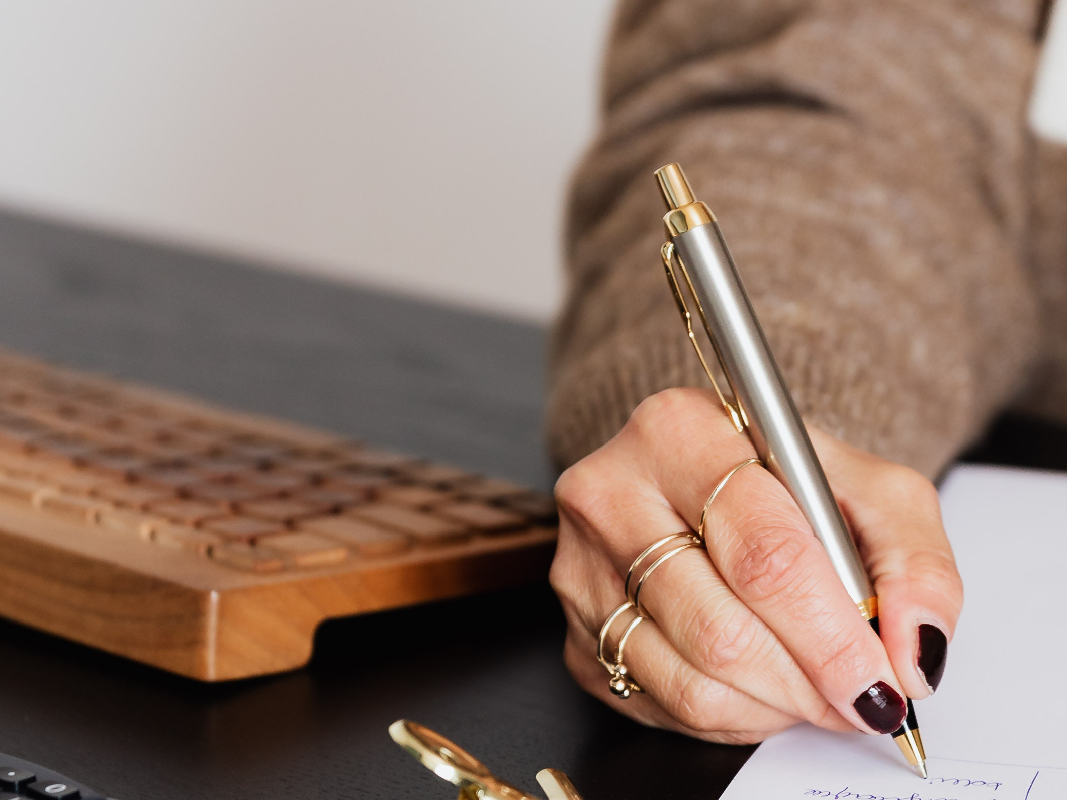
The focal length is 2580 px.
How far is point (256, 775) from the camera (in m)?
0.500
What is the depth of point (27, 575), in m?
0.561
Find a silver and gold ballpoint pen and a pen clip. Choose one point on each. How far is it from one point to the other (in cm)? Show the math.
Silver and gold ballpoint pen: pixel (760, 392), depth ≈ 52.0 cm
Pen clip: pixel (694, 335), depth ≈ 54.4 cm
Gap in the image plane ≈ 1.8 cm
Depth gap = 54.4 − 52.0 = 2.4 cm
Distance = √(gap in the image plane² + depth gap²) = √(1.8² + 2.4²) = 3.0 cm
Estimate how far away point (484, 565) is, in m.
0.597
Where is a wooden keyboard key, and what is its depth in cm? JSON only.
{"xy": [357, 535], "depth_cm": 57.8}
